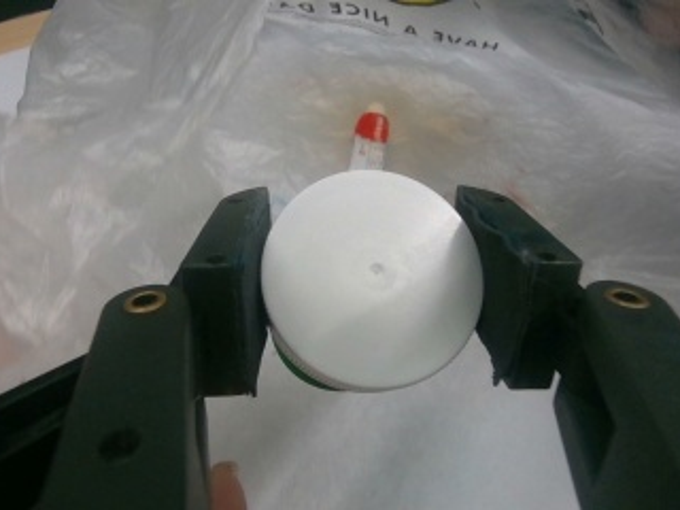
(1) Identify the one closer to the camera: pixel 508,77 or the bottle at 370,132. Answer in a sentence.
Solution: The bottle at 370,132 is the nearer one.
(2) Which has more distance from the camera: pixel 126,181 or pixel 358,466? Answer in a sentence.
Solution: Pixel 126,181 is the more distant one.
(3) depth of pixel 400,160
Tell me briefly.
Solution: Maybe 307 mm.
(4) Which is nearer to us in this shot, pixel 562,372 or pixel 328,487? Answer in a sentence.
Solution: Pixel 562,372 is closer.
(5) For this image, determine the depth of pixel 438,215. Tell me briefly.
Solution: Somewhere near 100 mm.
